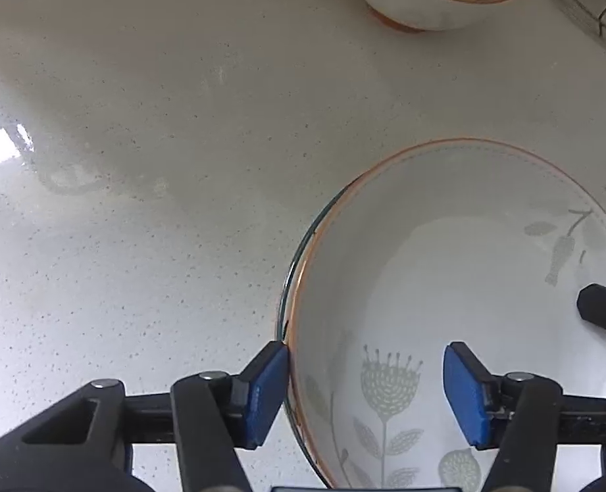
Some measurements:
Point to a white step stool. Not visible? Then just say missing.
missing
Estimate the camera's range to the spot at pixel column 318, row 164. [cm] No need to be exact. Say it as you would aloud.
Twenty-six centimetres.
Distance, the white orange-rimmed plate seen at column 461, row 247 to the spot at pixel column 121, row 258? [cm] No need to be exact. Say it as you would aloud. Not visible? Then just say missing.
Sixteen centimetres.
